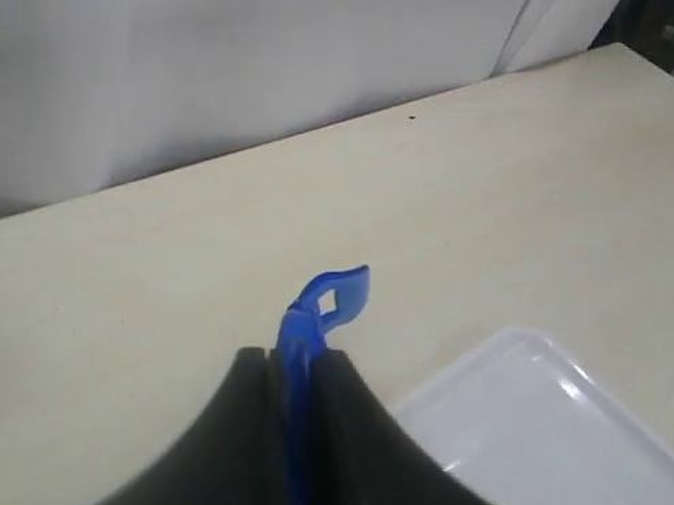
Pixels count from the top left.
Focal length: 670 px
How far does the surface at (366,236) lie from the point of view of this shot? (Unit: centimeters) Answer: 53.7
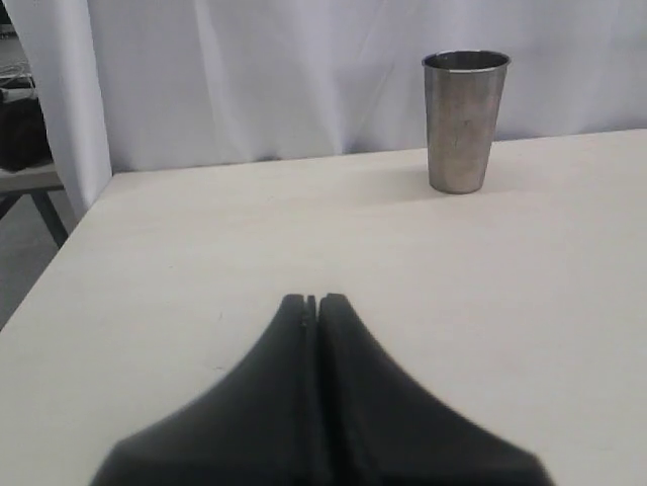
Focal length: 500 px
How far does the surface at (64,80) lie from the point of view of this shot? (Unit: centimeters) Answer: 57.9
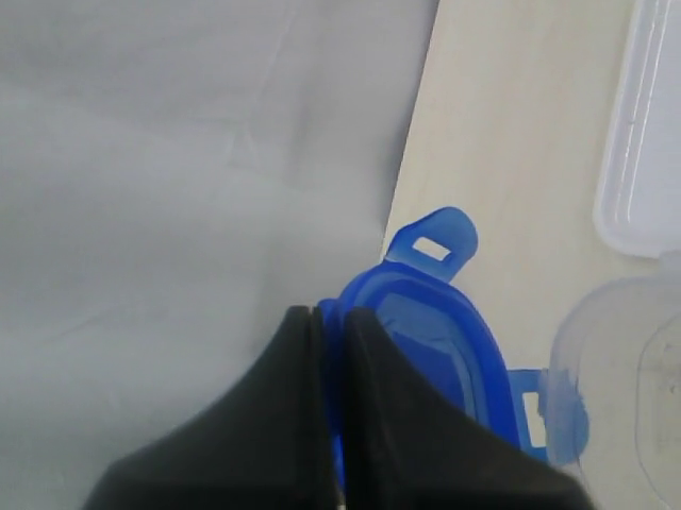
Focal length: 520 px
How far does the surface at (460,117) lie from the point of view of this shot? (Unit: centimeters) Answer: 50.1
